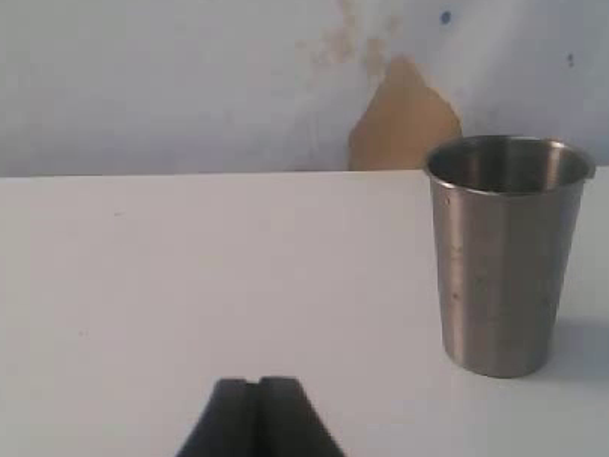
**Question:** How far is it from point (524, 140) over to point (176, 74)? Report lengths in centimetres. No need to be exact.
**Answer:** Approx. 40 centimetres.

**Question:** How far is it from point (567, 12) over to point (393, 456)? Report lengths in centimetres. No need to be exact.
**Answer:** Approx. 48 centimetres.

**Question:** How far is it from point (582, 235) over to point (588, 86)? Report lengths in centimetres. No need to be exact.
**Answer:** Approx. 20 centimetres.

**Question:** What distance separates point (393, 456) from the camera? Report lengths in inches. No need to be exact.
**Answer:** Approx. 15 inches.

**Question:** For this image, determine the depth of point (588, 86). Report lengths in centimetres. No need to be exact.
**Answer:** Approx. 73 centimetres.

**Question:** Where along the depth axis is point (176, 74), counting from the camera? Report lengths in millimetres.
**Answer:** Approx. 734 millimetres.

